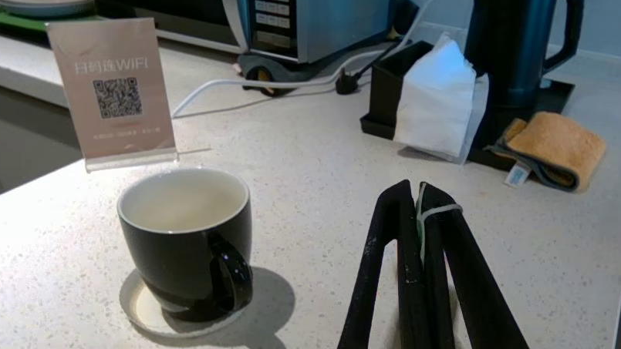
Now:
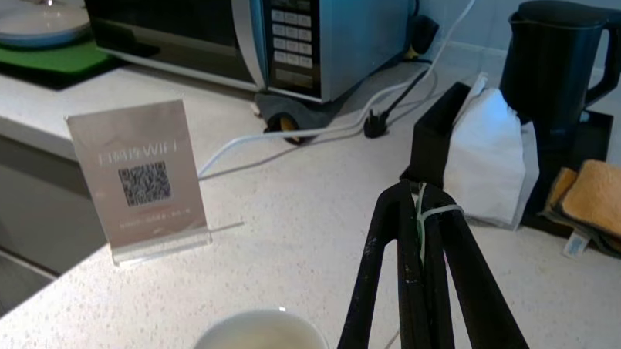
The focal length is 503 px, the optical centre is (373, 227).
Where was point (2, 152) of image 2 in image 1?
[4, 107]
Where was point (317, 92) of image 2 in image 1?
[294, 52]
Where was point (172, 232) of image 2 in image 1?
[142, 149]
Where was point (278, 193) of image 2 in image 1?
[247, 129]
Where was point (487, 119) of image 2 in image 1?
[442, 65]
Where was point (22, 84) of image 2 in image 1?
[27, 45]
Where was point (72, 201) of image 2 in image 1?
[67, 151]
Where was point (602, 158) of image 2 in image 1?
[555, 112]
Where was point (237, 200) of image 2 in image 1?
[208, 133]
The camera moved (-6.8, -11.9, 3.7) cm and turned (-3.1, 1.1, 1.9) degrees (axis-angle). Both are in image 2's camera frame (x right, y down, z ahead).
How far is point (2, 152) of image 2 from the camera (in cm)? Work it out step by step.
Same point in image 1: (4, 107)
Lens distortion: too large to triangulate
Depth by eye ≈ 85.4 cm
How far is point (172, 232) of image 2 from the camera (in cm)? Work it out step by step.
Same point in image 1: (142, 149)
Lens distortion: small
Without the rotation = (142, 149) rotated by (3.1, -1.1, -1.9) degrees = (125, 128)
Parallax in y = 128 - 232 = -104 px
Pixels from centre = 128 - 227 = -99 px
Depth = (focal length · move down - pixels from centre · move ahead) / parallax = (503 · (-11.9) - (-99) · 3.7) / (-104) = (-5985.7 - (-366.3)) / (-104) = -5619.4 / (-104) = 54.0 cm
